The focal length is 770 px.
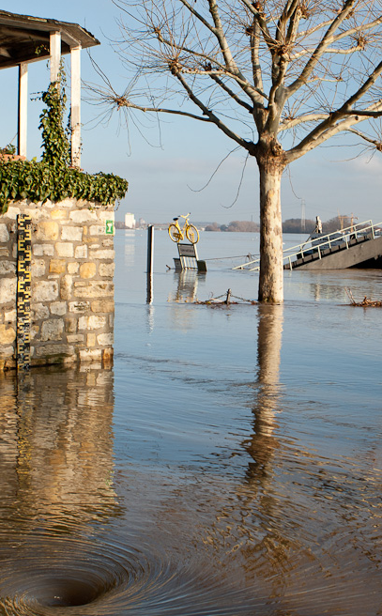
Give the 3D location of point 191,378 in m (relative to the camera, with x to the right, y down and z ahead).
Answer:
(0.01, 0.91, 9.92)

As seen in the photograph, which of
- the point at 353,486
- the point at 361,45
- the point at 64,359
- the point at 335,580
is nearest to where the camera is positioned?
the point at 335,580

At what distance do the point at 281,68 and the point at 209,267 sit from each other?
23.6 metres

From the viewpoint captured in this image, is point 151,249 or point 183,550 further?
point 151,249

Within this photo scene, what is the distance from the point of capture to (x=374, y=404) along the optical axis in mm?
8533

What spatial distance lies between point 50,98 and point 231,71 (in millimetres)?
8529

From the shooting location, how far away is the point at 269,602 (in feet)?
12.5

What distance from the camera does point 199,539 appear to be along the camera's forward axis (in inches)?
182

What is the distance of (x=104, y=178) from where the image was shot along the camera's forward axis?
35.8 ft

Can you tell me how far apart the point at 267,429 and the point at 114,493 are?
2327 millimetres

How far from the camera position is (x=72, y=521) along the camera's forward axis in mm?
4857

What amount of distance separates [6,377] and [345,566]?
653cm

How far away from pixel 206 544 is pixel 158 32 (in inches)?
627

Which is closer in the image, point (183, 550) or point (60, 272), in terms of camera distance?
point (183, 550)

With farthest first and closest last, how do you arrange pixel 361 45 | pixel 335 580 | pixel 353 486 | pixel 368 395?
pixel 361 45 → pixel 368 395 → pixel 353 486 → pixel 335 580

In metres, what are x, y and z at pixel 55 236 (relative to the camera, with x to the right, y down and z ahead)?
(-1.82, -0.97, 10.41)

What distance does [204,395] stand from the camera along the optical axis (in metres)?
8.90

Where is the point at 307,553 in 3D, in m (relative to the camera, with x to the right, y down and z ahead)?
(0.66, 1.39, 4.38)

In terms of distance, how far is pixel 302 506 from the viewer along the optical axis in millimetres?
5181

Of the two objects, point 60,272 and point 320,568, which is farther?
point 60,272

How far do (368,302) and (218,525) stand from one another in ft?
54.4

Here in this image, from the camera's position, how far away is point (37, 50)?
38.4 feet

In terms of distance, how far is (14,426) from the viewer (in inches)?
290
